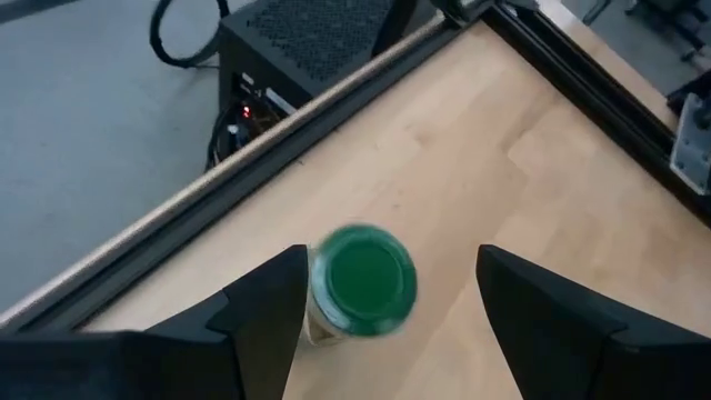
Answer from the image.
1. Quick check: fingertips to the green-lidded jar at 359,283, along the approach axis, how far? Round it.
2 centimeters forward.
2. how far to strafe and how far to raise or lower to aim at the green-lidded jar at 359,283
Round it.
Just 1 centimeter to the left and 2 centimeters down.
